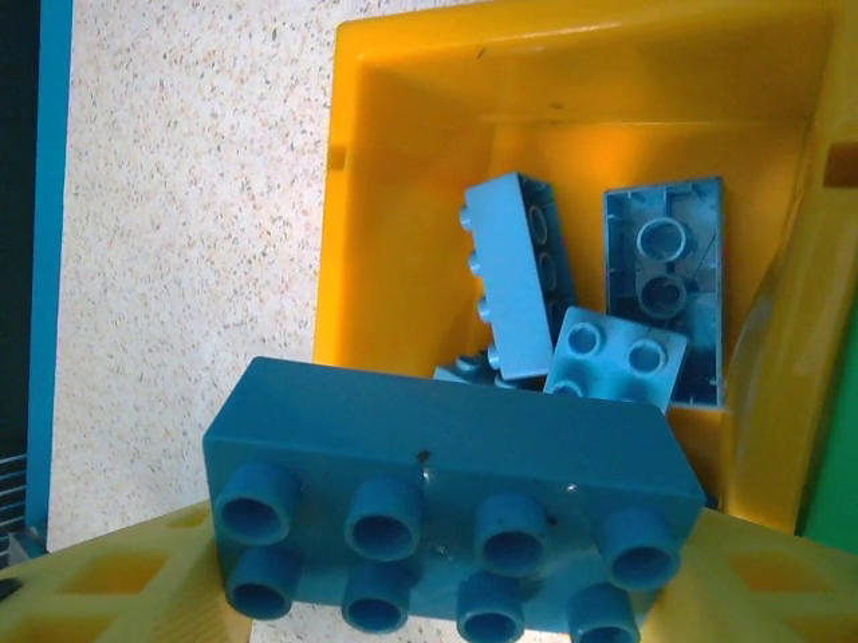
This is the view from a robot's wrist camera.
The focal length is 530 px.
[request] In a top-bottom mirrored copy of this photo, which side shows the yellow bin near (587,97), left or right?
[reply] right
[request] Moving the yellow bin near (587,97) the greatest distance sideways to touch a side border, which border, left or right, would it touch?
[reply] left
